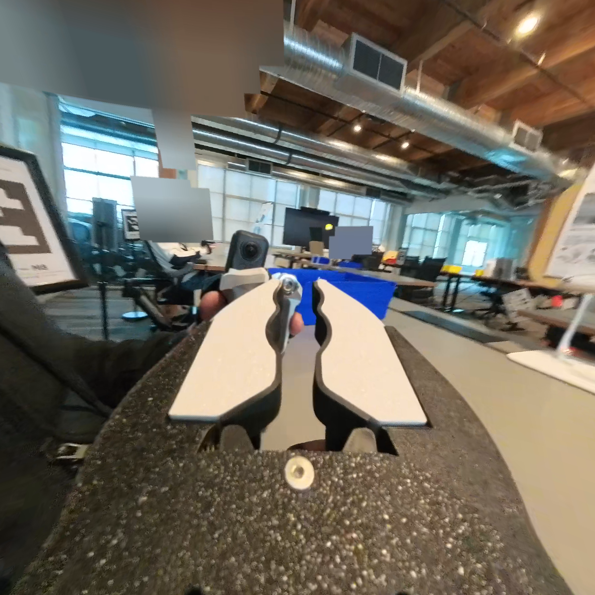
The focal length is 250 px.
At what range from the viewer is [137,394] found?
6.7 centimetres

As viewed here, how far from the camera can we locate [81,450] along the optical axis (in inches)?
4.91

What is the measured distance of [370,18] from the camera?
2.696 m

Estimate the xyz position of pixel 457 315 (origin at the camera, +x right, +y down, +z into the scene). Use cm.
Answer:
(291.9, 32.5, 455.2)

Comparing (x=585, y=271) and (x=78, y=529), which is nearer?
(x=78, y=529)

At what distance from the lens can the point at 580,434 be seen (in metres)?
0.280

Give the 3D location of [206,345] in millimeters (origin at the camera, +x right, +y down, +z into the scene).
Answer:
(-30, 16, 82)

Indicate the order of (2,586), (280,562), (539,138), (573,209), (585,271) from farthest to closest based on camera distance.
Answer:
(539,138)
(573,209)
(585,271)
(2,586)
(280,562)

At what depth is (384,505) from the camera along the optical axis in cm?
4.4

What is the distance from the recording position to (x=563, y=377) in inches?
16.25

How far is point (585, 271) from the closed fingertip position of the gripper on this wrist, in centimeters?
64.4

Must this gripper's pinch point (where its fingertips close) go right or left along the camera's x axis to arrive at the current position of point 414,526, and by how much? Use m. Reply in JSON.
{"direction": "right", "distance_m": 0.020}

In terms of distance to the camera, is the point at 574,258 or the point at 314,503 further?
the point at 574,258

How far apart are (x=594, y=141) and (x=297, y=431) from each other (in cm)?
648.6

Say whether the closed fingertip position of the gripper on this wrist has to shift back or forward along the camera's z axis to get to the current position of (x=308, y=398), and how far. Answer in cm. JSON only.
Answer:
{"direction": "forward", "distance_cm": 14.8}

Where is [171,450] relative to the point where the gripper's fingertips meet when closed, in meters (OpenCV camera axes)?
(-0.027, 0.044, -0.088)

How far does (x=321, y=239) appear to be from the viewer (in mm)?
4036

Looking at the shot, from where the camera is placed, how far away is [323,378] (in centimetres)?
7.2

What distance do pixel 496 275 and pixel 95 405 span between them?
15.260ft

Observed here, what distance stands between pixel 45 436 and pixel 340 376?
14.8 centimetres

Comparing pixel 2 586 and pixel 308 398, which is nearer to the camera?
pixel 2 586

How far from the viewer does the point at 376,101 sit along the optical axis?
2.758 metres

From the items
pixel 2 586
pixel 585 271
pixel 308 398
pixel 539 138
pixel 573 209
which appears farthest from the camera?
pixel 539 138

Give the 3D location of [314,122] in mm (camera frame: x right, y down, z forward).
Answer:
(323, -3351, 4781)

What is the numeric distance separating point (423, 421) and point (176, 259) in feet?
6.963

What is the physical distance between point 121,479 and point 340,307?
80 mm

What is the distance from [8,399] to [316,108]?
5.380 meters
